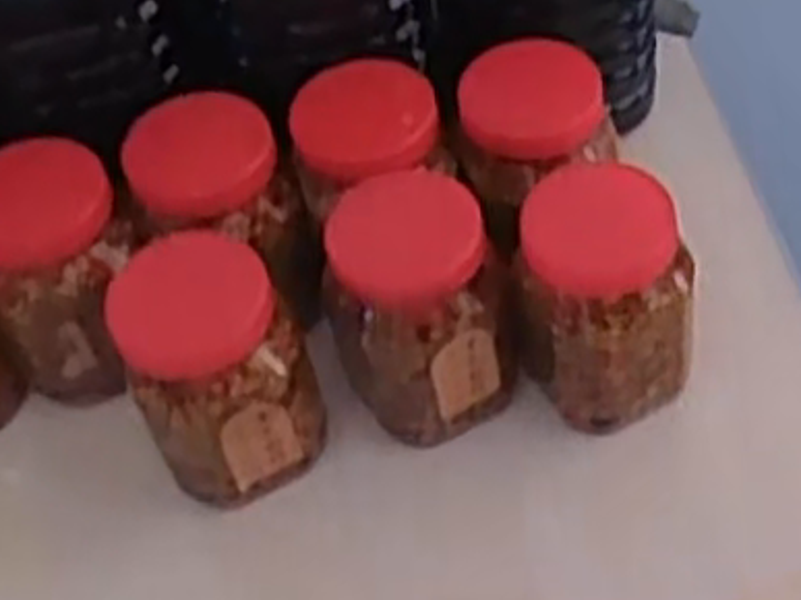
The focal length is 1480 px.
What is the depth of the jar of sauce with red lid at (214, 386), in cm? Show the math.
Endpoints: (156, 238), (279, 487)
Actual size ≈ 12.8 cm
Size in pixels = √((279 − 156)² + (487 − 238)²) = 278 px
Depth = focal length × actual size / size in pixels = 1480 × 12.8 / 278 = 68.1 cm
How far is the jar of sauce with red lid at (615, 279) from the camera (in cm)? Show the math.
Endpoints: (588, 161), (617, 430)
Actual size ≈ 13.0 cm
Size in pixels = √((617 − 588)² + (430 − 161)²) = 271 px
Depth = focal length × actual size / size in pixels = 1480 × 13.0 / 271 = 71.0 cm
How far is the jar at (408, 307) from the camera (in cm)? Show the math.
Endpoints: (387, 173), (452, 439)
Actual size ≈ 13.0 cm
Size in pixels = √((452 − 387)² + (439 − 173)²) = 274 px
Depth = focal length × actual size / size in pixels = 1480 × 13.0 / 274 = 70.2 cm
